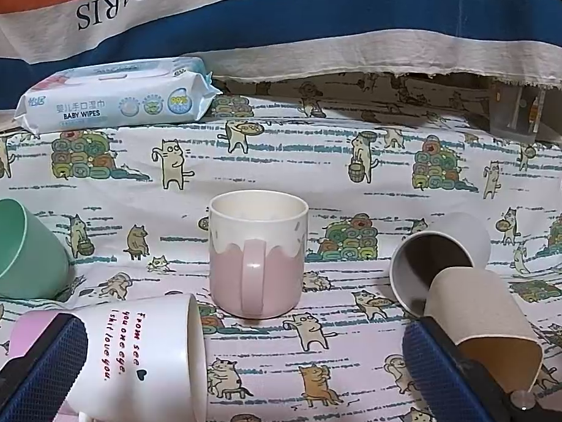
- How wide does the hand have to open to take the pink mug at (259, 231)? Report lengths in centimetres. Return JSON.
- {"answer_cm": 7.6}
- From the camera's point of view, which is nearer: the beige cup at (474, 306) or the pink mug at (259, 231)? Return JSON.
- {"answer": "beige cup"}
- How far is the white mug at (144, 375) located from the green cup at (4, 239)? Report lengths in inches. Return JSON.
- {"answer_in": 10.6}
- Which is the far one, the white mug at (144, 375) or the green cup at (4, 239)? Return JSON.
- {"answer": "green cup"}
